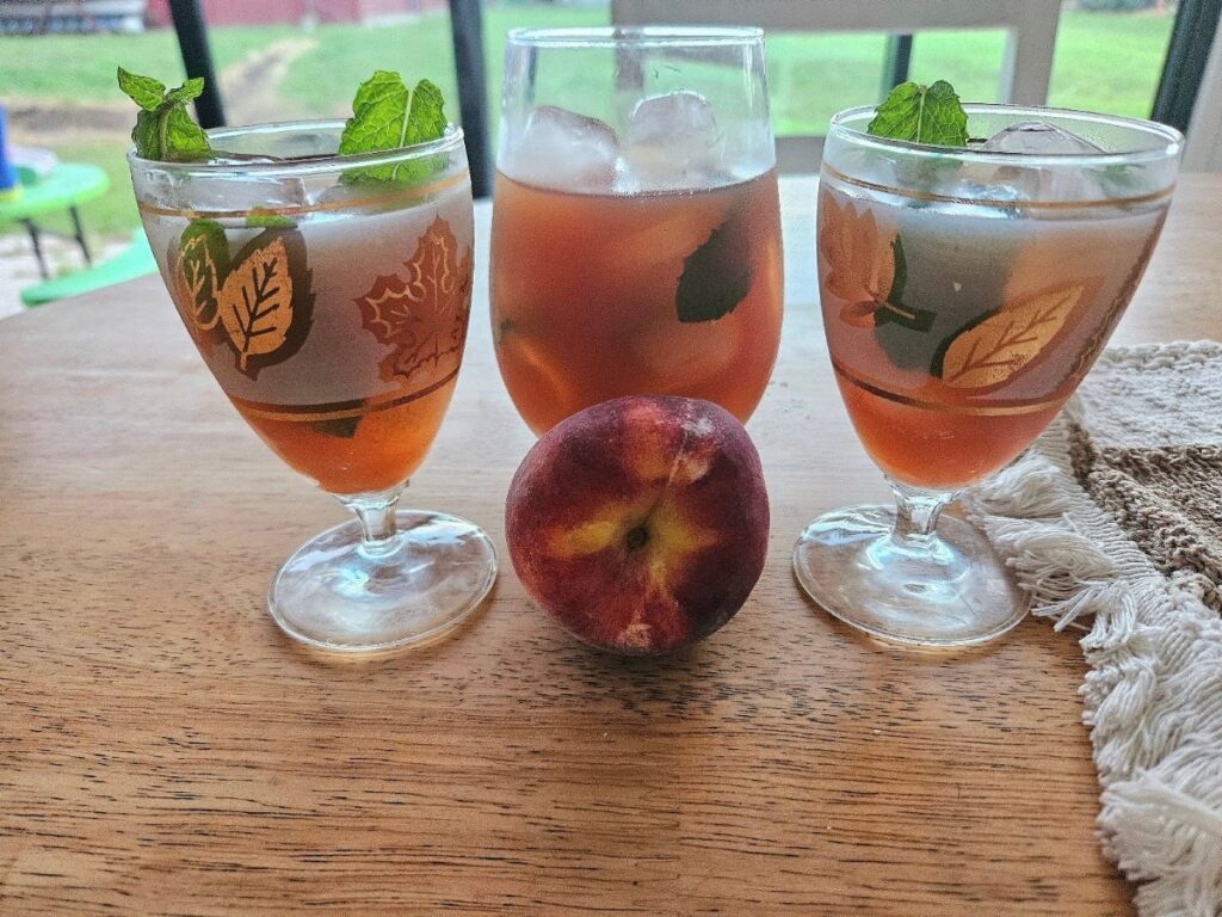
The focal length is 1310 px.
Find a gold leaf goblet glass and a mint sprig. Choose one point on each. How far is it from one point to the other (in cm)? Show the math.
Gold leaf goblet glass: at (967, 337), depth ≈ 33.3 cm
Mint sprig: at (393, 125), depth ≈ 34.4 cm
Gap in the image plane ≈ 15.8 cm
Depth gap = 34.4 − 33.3 = 1.1 cm
Distance = √(gap in the image plane² + depth gap²) = √(15.8² + 1.1²) = 15.8 cm
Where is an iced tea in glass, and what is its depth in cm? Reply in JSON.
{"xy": [634, 220], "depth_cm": 35.4}
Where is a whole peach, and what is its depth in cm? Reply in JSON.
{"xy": [640, 523], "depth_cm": 32.6}
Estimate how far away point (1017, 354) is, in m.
0.34
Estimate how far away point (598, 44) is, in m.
0.36
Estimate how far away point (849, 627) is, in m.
0.37
